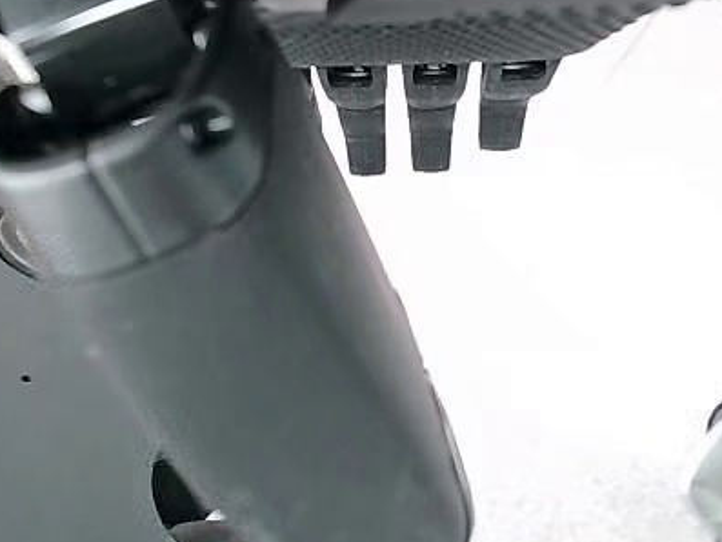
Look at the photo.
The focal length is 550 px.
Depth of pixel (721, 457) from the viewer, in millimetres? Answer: 246 millimetres
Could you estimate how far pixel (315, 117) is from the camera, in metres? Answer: 0.065 metres
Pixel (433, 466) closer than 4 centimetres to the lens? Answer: No
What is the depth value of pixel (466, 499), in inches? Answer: 3.6 inches
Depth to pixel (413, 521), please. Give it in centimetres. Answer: 8.2 centimetres
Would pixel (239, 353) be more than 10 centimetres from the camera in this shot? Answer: No
